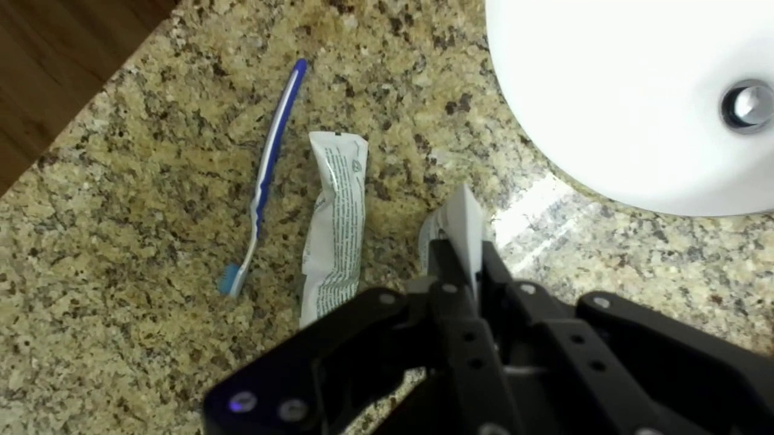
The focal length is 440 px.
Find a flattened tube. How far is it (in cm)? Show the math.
Location: (335, 229)
Edges: (308, 229), (363, 232)
Size in pixels = sqrt((363 - 308)^2 + (232 - 229)^2) = 55 px
True size ≈ 4.1 cm
Distance = focal length * true size / size in pixels = 440 * 4.1 / 55 = 32.8 cm
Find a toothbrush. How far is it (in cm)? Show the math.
Location: (272, 157)
Edges: (228, 295), (304, 59)
Size in pixels = sqrt((304 - 228)^2 + (295 - 59)^2) = 248 px
True size ≈ 18.5 cm
Distance = focal length * true size / size in pixels = 440 * 18.5 / 248 = 32.8 cm
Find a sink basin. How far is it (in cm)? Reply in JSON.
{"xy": [592, 121], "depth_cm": 31.1}
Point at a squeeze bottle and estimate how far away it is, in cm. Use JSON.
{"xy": [464, 211], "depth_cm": 15.9}
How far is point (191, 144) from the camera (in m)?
0.346
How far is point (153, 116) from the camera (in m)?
0.348
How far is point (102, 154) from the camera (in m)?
0.356
